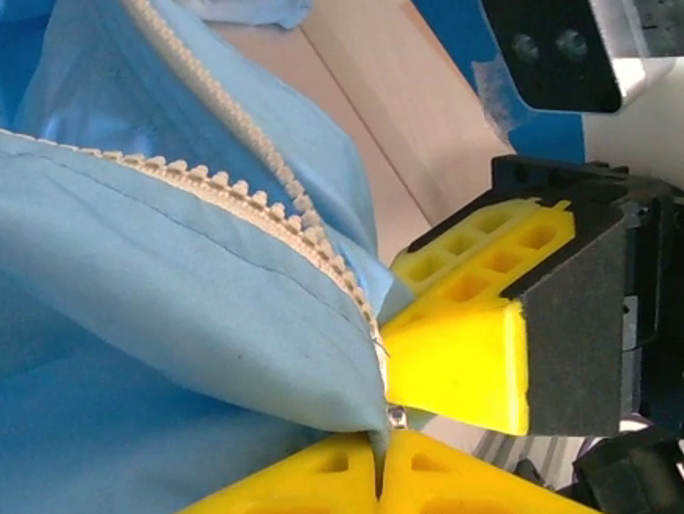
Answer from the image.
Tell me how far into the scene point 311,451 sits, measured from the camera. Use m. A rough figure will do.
0.08 m
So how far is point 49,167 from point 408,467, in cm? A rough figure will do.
6 cm
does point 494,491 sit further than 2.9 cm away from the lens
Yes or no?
yes
